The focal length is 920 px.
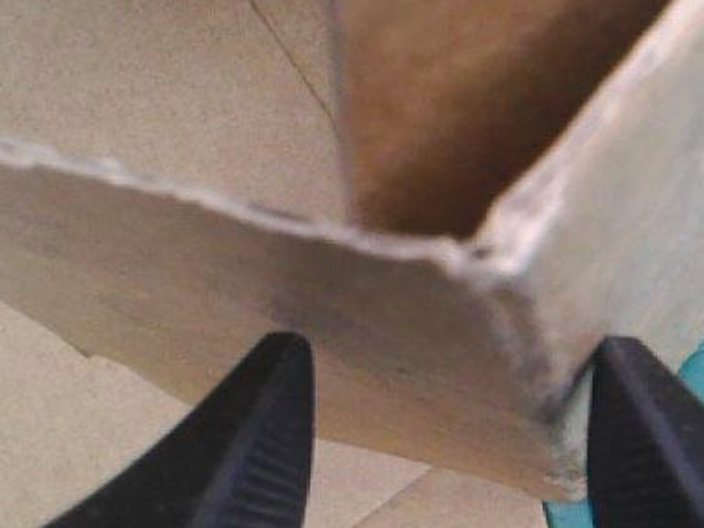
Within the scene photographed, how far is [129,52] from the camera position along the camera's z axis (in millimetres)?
355

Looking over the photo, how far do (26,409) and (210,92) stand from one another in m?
0.12

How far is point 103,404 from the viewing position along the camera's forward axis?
313mm

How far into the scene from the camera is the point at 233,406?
0.10 m

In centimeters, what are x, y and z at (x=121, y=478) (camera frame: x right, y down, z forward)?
(-2.0, 1.9, 8.8)

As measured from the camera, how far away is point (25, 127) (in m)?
0.37

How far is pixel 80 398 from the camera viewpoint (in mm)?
317

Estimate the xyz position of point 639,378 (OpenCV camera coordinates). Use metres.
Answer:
(0.033, 0.013, 0.104)

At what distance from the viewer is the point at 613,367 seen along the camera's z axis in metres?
0.11

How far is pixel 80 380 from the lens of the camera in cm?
31.8

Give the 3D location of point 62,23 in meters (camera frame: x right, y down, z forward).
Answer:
(-0.116, -0.097, 0.374)

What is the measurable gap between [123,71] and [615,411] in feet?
0.95

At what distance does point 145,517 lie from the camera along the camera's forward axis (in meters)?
0.08

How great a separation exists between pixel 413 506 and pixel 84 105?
0.651 ft

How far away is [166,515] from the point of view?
81mm

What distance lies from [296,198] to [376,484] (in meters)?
0.10

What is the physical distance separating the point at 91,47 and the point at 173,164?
0.231 feet

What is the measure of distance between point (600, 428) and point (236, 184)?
0.22 m
